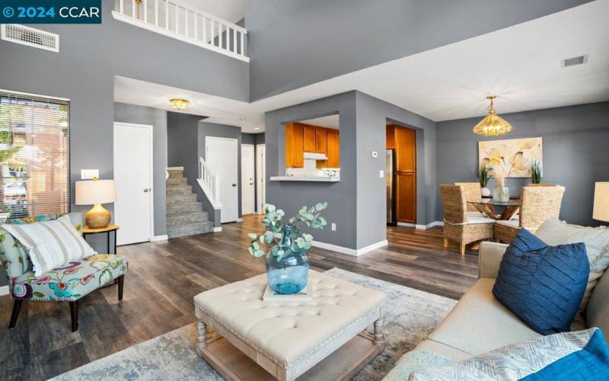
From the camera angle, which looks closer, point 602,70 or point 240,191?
point 602,70

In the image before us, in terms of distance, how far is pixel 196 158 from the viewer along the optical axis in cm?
688

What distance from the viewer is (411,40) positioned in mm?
3158

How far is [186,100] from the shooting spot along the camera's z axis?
488cm

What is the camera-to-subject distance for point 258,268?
12.6 ft

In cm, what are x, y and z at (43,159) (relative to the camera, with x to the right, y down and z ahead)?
(-286, -34, 327)

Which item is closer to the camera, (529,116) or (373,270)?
(373,270)

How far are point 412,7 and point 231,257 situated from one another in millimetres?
3879

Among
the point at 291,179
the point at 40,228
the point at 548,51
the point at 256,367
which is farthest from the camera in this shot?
the point at 291,179

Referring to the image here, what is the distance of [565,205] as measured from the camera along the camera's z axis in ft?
17.7

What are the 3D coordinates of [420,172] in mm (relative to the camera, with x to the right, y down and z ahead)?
(2570, -396, 6602)

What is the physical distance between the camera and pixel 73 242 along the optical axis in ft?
8.75

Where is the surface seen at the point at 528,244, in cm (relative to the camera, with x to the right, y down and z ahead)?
(122, 30, 162)

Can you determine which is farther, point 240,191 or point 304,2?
point 240,191

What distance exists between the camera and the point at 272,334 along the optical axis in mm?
1445

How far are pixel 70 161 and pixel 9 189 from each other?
588 mm

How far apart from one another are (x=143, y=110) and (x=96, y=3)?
1989 millimetres

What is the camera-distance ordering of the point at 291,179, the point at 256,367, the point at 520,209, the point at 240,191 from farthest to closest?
the point at 240,191 → the point at 291,179 → the point at 520,209 → the point at 256,367

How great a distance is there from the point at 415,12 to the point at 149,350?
388 centimetres

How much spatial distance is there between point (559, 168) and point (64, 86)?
7.67 metres

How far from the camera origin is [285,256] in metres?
1.79

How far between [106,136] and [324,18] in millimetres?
3163

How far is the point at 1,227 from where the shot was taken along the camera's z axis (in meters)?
2.38
